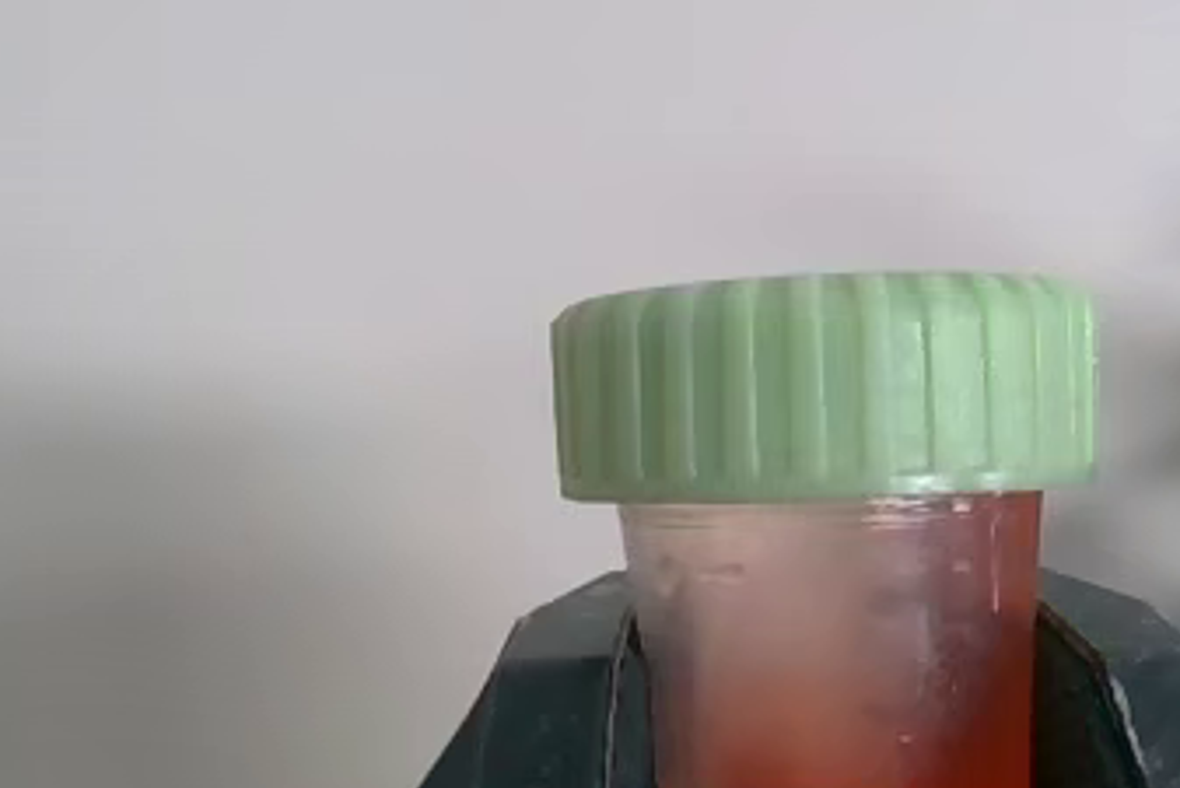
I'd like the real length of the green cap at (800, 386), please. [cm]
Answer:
3.2
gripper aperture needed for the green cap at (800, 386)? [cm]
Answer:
1.2
